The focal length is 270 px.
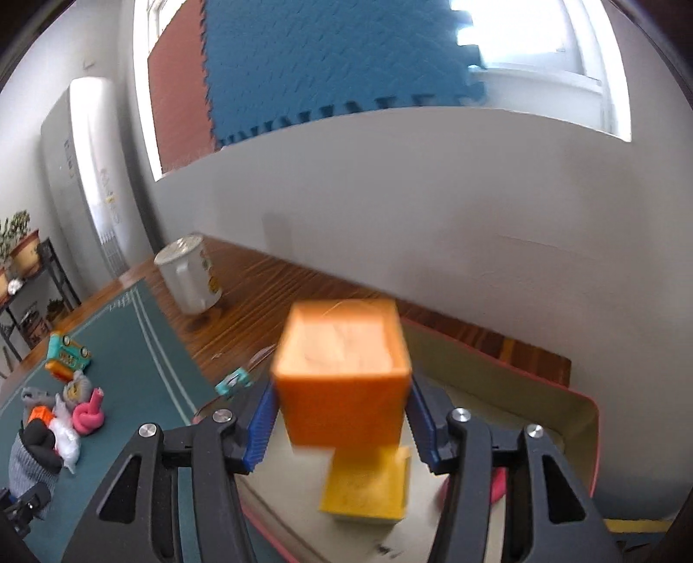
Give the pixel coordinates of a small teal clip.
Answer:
(234, 383)

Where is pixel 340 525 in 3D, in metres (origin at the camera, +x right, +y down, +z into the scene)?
(-0.001, 0.154, 0.132)

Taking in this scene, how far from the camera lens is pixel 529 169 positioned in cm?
15.5

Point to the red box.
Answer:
(581, 407)

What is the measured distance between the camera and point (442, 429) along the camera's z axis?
0.234 ft

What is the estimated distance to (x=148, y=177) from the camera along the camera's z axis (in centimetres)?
93.7

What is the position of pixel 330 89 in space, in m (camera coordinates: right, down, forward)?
(-0.014, -0.260, 0.262)

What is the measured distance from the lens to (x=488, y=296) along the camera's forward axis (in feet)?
0.801

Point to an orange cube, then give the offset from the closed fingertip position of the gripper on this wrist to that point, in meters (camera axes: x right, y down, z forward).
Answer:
(342,377), offset (-0.001, -0.009, -0.042)

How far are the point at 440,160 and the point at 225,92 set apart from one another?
45.9 cm

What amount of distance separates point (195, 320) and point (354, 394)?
343mm

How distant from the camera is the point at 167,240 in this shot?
114.5 cm

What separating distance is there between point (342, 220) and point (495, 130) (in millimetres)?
213

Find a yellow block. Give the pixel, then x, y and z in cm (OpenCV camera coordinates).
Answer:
(368, 490), at (1.4, 9.7, 10.9)

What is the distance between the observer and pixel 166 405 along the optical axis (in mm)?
230

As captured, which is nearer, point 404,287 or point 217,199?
point 404,287

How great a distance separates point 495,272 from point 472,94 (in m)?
0.175

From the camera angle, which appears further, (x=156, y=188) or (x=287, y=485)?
(x=156, y=188)

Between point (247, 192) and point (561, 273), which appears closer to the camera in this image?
point (561, 273)

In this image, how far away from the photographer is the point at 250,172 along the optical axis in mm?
405

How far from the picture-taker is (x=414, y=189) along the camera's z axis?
241 mm
